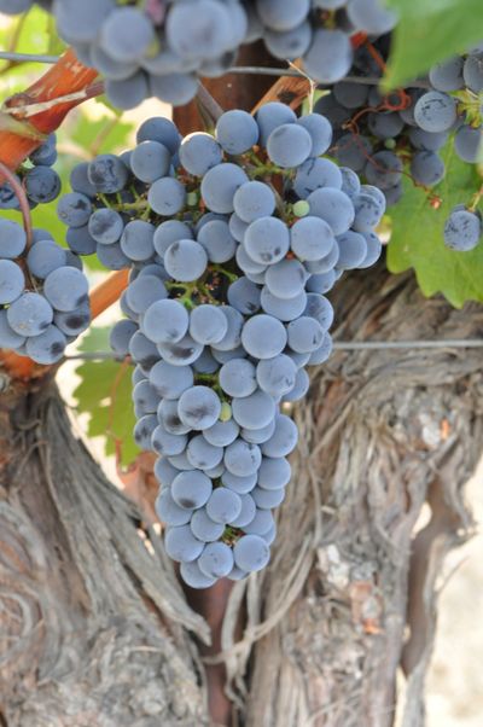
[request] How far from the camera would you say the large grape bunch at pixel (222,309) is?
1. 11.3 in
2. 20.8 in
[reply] 2
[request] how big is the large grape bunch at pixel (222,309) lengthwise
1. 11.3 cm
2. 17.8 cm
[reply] 2
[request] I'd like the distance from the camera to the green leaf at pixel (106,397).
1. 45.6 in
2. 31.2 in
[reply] 2
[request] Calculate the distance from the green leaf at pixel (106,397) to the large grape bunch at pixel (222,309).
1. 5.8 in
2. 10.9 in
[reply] 2
